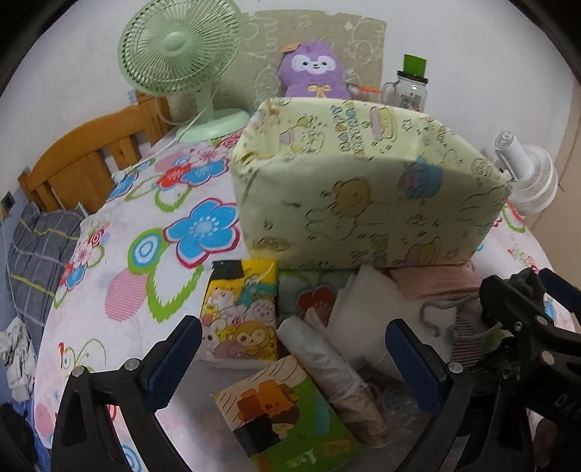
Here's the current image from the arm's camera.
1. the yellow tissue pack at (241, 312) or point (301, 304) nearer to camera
The yellow tissue pack at (241, 312).
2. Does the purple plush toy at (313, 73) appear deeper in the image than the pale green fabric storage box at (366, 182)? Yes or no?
Yes.
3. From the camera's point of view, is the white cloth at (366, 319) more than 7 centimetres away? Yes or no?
Yes.
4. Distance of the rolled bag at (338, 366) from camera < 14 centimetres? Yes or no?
Yes.
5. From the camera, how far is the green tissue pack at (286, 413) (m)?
About 0.091 metres.
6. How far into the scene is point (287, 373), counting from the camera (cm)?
About 10.5 centimetres.
